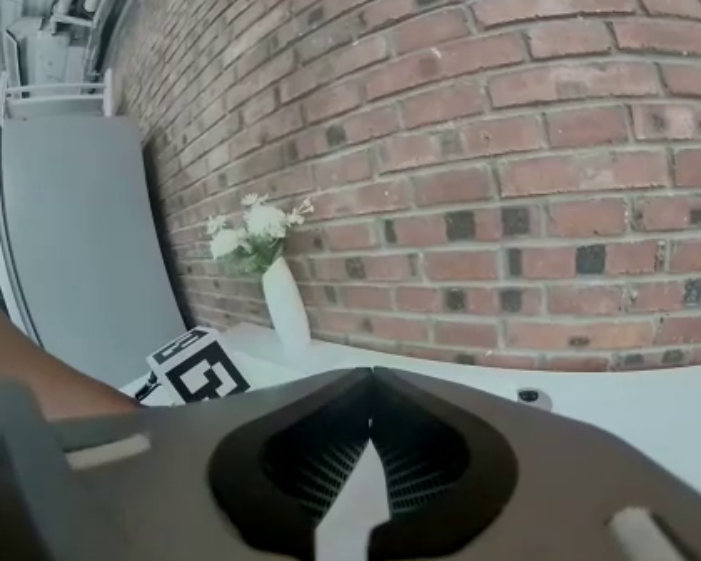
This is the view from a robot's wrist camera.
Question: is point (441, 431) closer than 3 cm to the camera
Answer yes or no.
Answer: No.

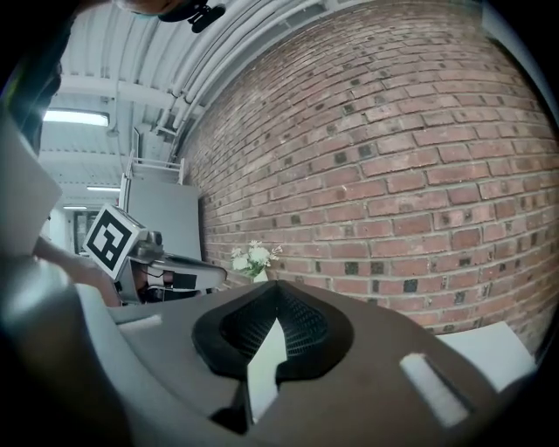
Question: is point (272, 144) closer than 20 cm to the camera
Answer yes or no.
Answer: No.

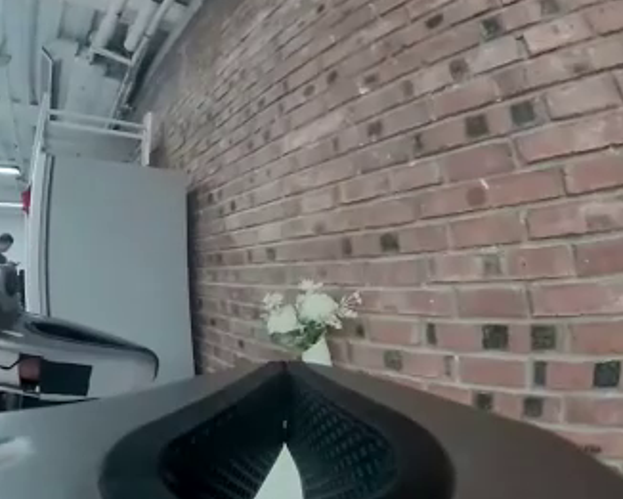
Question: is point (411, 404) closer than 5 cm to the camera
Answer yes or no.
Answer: No.

